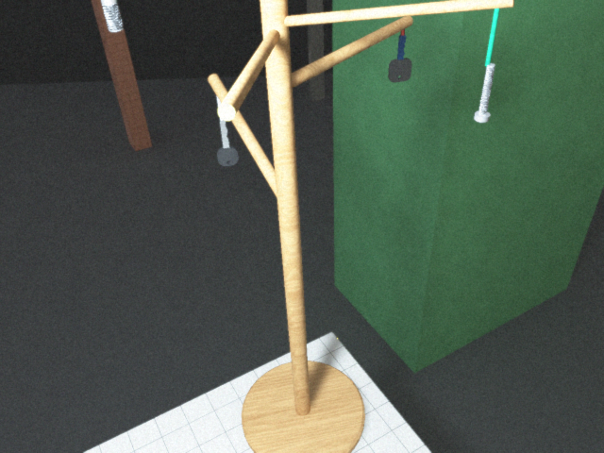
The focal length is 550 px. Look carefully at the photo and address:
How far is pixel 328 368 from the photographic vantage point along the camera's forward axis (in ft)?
2.323

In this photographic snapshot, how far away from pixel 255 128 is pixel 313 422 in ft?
7.703

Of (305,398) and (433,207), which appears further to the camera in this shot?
(433,207)

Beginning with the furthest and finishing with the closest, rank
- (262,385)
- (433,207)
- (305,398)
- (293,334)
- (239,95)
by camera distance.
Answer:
(433,207) → (262,385) → (305,398) → (293,334) → (239,95)

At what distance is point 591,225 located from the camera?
7.035ft

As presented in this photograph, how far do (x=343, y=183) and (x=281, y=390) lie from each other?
3.289 feet

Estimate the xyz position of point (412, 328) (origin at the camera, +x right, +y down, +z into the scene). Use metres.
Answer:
(0.311, 0.287, 1.555)

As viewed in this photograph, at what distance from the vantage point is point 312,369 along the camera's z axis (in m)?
0.708

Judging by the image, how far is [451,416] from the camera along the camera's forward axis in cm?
152.7

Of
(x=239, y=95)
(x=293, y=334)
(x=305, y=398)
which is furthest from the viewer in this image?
(x=305, y=398)

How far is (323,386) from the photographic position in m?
0.687

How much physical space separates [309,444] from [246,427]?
77 mm

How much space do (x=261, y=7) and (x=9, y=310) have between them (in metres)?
1.888

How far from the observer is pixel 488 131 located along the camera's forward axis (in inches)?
47.50

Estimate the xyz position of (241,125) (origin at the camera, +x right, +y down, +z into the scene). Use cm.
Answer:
(-5.5, -9.2, 50.4)

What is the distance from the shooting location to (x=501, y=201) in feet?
4.536

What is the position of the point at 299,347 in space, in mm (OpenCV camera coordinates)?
(-2, 127, 579)

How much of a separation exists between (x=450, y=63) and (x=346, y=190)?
61.0cm

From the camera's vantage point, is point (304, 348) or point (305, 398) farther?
point (305, 398)

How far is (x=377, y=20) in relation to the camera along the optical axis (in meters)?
1.213

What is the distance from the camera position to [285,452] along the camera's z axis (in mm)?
621

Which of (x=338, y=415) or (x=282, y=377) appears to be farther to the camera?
(x=282, y=377)

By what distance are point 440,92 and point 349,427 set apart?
0.726 meters
